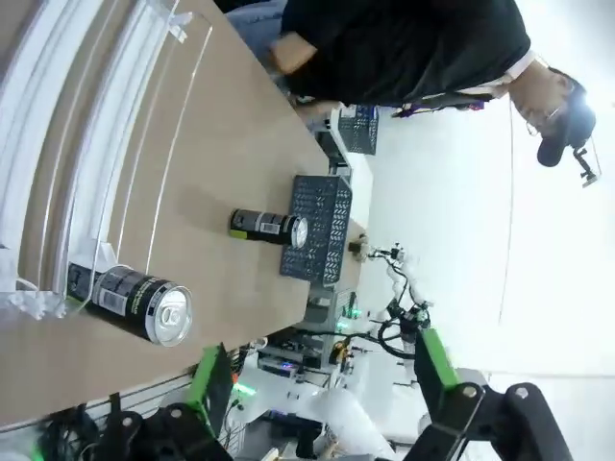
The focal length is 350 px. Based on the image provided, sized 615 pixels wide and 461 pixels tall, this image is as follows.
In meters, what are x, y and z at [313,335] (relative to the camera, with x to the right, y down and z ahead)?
(0.047, 0.862, 2.953)

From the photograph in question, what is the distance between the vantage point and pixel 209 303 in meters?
0.612

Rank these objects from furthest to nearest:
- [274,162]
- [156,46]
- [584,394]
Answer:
[584,394], [274,162], [156,46]

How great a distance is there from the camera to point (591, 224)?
358.4cm

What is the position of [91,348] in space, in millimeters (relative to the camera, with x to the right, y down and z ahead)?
(-260, 134, 348)

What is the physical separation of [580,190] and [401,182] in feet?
8.503

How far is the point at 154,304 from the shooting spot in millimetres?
260

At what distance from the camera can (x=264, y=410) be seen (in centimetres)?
98.5

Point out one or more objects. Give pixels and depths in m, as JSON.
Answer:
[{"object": "dispenser", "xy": [77, 143], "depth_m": 0.298}]

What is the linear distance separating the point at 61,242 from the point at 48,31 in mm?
213

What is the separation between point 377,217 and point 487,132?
198.5 centimetres

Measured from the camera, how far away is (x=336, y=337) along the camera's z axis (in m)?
2.844

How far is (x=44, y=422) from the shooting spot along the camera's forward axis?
37.4 cm

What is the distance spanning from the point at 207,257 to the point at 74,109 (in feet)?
1.144

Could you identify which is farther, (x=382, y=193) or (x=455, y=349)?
(x=382, y=193)

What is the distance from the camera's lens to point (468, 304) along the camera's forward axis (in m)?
4.166

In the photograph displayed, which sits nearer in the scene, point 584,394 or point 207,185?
point 207,185

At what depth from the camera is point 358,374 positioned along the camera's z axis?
9.272 ft
